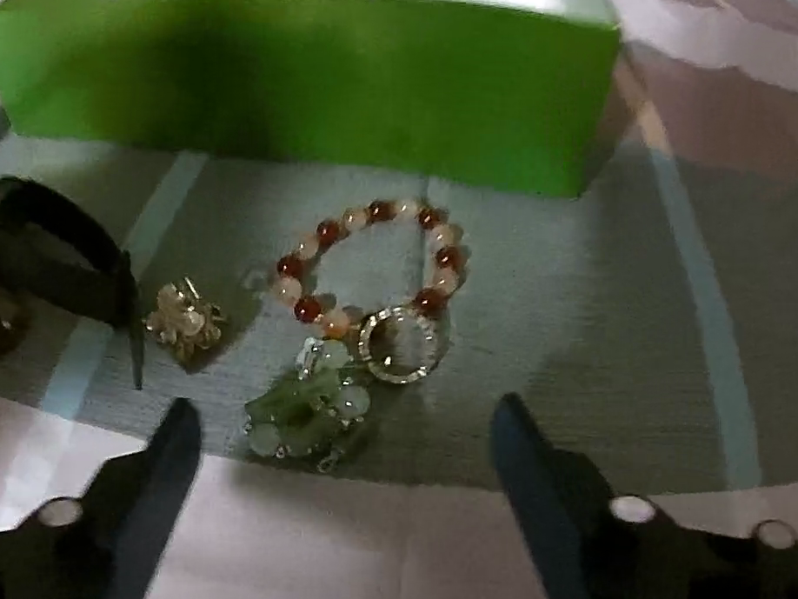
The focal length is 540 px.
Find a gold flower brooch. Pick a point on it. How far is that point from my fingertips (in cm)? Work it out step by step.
Where the fingertips would meet: pixel (351, 415), depth ≈ 12.9 cm
Gold flower brooch: pixel (183, 322), depth ≈ 14.6 cm
Forward = object depth − fingertip depth = 14.6 − 12.9 = 1.7 cm
Right of the fingertips ≈ -4.7 cm
Down from the fingertips ≈ -2.1 cm
Straight-line distance = √(forward² + right² + down²) = √(1.7² + (-4.7)² + (-2.1)²) = 5.4 cm
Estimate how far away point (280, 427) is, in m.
0.136
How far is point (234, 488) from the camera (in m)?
0.127
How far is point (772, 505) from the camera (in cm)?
10.8
